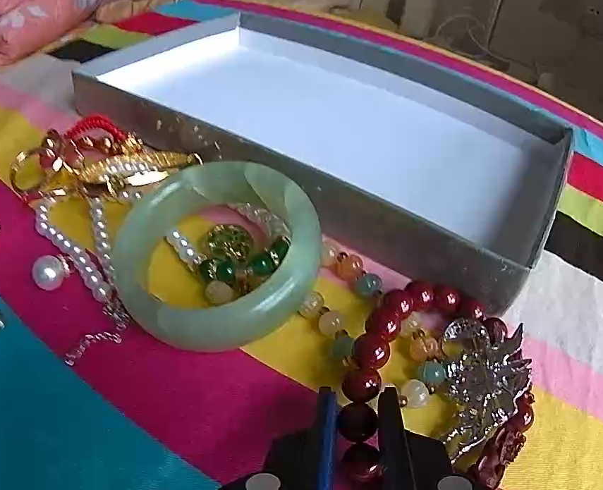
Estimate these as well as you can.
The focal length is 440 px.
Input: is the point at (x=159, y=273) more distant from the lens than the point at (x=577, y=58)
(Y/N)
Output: N
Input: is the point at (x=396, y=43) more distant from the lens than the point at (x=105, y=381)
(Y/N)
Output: Y
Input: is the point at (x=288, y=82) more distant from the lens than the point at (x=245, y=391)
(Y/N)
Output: Y
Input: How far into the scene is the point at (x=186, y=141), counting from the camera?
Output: From where the picture was taken, the point at (x=186, y=141) is about 20.6 centimeters away.
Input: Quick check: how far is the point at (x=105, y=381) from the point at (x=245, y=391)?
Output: The direct distance between the point at (x=105, y=381) and the point at (x=245, y=391) works out to 4.9 centimeters.
